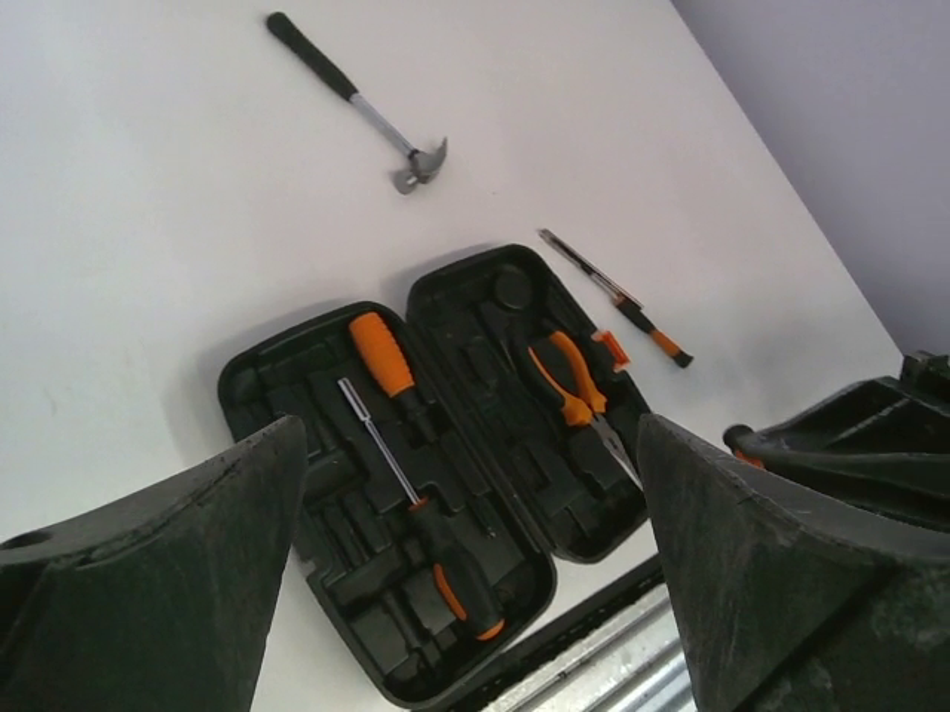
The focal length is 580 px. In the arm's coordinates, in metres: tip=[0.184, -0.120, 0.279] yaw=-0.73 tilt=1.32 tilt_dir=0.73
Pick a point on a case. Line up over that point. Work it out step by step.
Case: at (529, 488)
Where the gripper would land: (330, 539)
Gap right in the image ≈ 0.138 m
Gap up in the image ≈ 0.040 m
Image right, in the arm's axes = (cos(yaw), sin(yaw)) = (cos(-0.73), sin(-0.73)) = (0.745, -0.667)
Image up, in the arm's axes = (-sin(yaw), cos(yaw)) = (0.667, 0.745)
Move = gap right × image right + gap up × image up = 0.138 × (0.745, -0.667) + 0.040 × (0.667, 0.745) = (0.129, -0.062) m
New position = tip + move = (0.184, -0.120) + (0.129, -0.062) = (0.313, -0.182) m
Distance to move = √(0.129² + (-0.062)²) = 0.143 m
Lined up to begin with (within 0.02 m)? 0.143 ≥ 0.02, so no
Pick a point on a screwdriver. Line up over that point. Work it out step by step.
Screwdriver: at (625, 303)
Where the gripper would land: (330, 539)
Gap right in the image ≈ 0.265 m
Gap up in the image ≈ 0.233 m
Image right, in the arm's axes = (cos(yaw), sin(yaw)) = (cos(-0.73), sin(-0.73)) = (0.745, -0.667)
Image up, in the arm's axes = (-sin(yaw), cos(yaw)) = (0.667, 0.745)
Move = gap right × image right + gap up × image up = 0.265 × (0.745, -0.667) + 0.233 × (0.667, 0.745) = (0.353, -0.003) m
New position = tip + move = (0.184, -0.120) + (0.353, -0.003) = (0.537, -0.123) m
Distance to move = √(0.353² + (-0.003)²) = 0.353 m
Lined up to begin with (within 0.02 m)? 0.353 ≥ 0.02, so no
